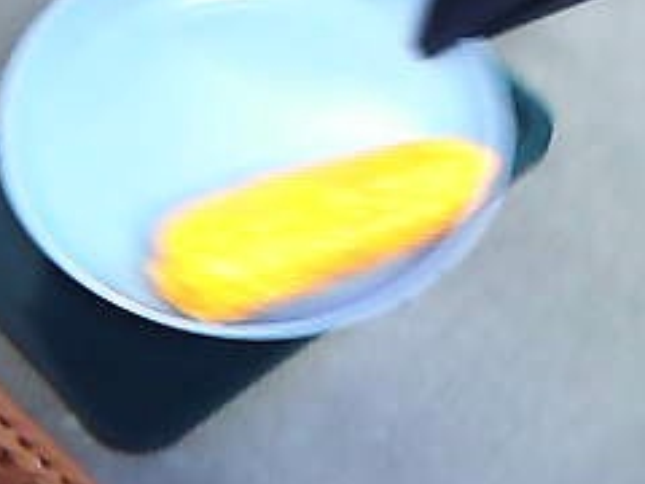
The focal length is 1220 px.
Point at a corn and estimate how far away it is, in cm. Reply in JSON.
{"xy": [245, 248], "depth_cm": 49.0}
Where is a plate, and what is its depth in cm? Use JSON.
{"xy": [210, 60], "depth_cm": 59.4}
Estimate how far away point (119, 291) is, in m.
0.50
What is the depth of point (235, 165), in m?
0.56
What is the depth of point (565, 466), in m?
0.51
